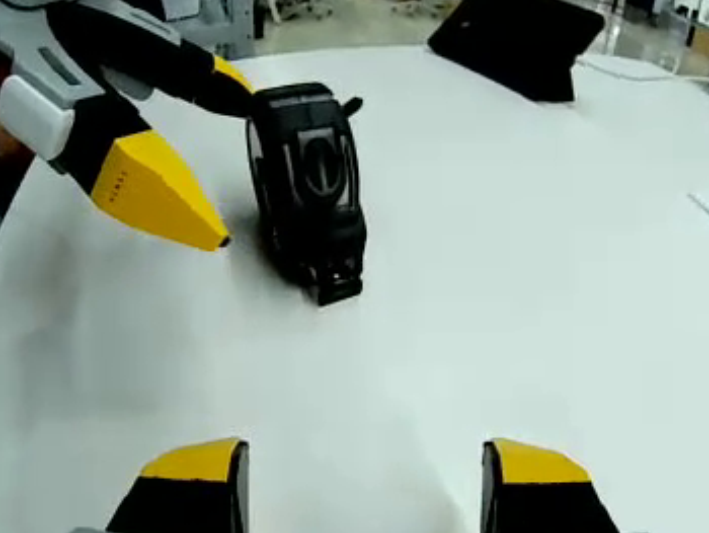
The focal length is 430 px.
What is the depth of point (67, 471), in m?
0.127
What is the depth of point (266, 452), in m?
0.149
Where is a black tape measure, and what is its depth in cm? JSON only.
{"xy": [304, 167], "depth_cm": 19.2}
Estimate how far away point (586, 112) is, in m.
0.455
